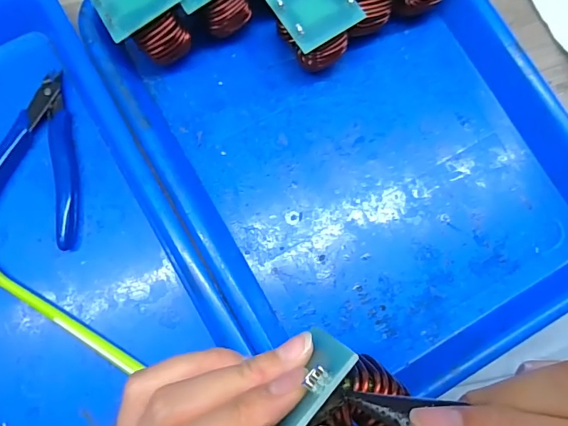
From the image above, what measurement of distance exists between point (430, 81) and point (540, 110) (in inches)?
2.98

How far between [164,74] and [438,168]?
0.204 meters

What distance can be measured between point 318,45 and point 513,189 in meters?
0.165

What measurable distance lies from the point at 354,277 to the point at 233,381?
0.522 ft

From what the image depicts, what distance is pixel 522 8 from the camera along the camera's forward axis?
31.9 centimetres

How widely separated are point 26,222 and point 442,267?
278 mm

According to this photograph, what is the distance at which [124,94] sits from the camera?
0.269 metres

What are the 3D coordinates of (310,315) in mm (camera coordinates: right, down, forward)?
(17, 67, 264)

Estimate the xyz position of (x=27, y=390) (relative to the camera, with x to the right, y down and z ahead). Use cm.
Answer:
(-15.7, 10.9, 25.9)

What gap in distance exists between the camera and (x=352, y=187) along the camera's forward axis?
0.931 feet

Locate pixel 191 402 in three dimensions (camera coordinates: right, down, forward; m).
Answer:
(-0.026, 0.054, 0.116)

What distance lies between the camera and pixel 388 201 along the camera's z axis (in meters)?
0.280

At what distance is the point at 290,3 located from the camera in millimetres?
262

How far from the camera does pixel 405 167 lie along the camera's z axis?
0.285 m

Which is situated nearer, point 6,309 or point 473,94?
point 6,309

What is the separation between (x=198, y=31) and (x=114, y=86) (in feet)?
0.243

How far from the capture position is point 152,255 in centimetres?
27.7

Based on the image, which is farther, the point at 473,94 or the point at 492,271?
the point at 473,94

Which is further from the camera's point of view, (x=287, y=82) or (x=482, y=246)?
(x=287, y=82)

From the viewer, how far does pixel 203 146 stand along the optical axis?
0.950 ft

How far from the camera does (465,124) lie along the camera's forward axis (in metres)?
0.291
